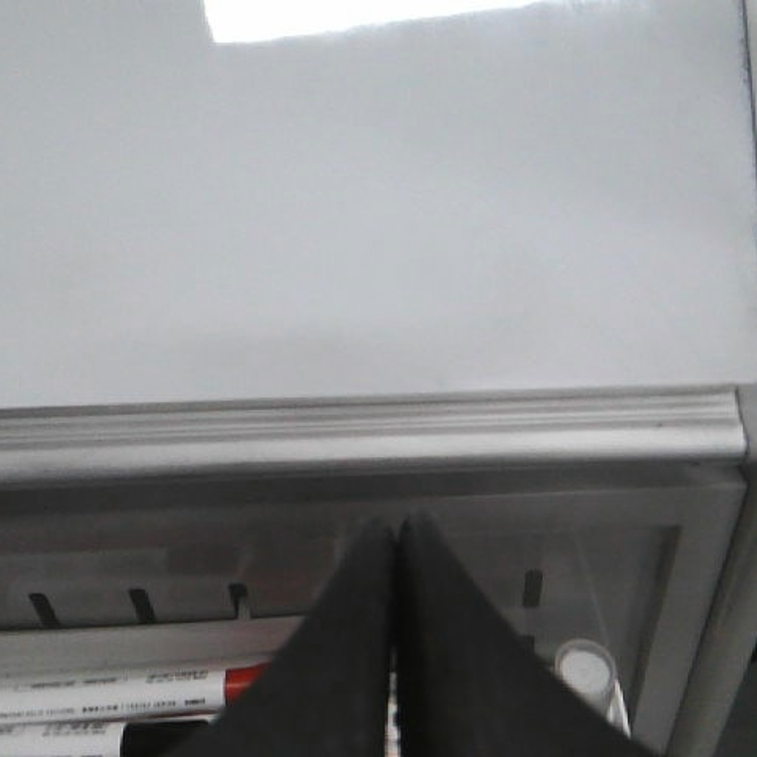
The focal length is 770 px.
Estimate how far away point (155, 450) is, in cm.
20.4
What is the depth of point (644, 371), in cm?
20.5
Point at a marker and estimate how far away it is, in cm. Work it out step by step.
Pixel: (115, 694)
Opposite edges: (102, 673), (104, 720)
Size in the image = sqrt((104 - 102)^2 + (720 - 673)^2) = 47 px
True size: about 1.8 cm
Depth = focal length * true size / size in the image = 770 * 1.8 / 47 = 29.5 cm
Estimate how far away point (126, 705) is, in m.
0.311
